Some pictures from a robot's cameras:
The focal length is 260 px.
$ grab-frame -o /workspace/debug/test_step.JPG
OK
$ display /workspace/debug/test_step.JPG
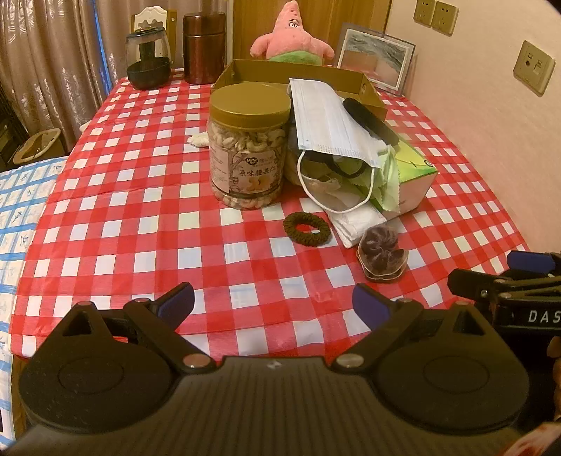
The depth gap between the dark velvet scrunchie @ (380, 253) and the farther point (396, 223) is 7.4 centimetres.
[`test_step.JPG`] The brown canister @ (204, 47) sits 52.1 centimetres from the camera.
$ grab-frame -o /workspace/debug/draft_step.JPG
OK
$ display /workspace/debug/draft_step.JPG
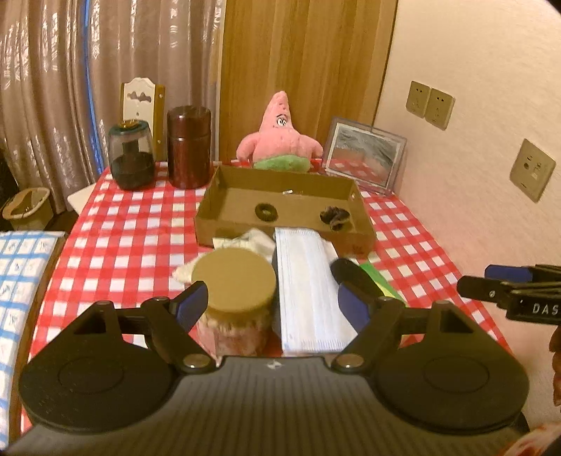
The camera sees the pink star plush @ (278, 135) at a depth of 62.7 centimetres.
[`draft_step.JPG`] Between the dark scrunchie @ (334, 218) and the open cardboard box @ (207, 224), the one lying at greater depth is the dark scrunchie.
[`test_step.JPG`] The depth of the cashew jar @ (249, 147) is 27.1 centimetres.
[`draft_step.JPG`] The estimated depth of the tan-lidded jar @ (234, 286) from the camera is 26.4 centimetres.
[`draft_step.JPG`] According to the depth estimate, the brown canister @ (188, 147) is 57.1 centimetres from the camera.
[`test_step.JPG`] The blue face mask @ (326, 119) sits 26.8 centimetres from the camera.
